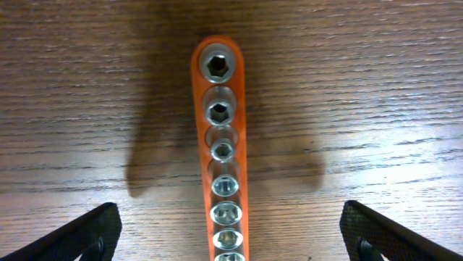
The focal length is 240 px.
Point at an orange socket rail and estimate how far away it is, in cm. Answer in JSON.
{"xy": [218, 61], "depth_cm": 6.4}
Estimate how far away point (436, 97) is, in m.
0.088
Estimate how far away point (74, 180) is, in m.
0.100
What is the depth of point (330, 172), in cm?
10.2
